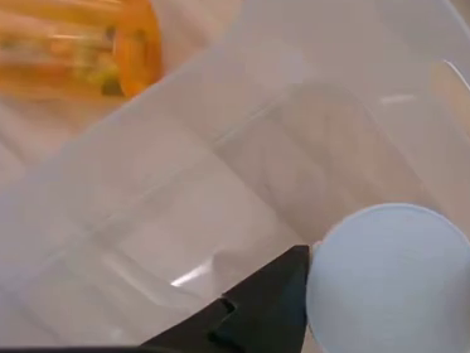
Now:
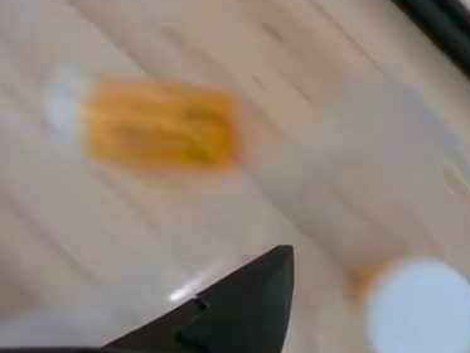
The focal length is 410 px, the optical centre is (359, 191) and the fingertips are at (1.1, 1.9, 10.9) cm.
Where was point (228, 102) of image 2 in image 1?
[146, 9]
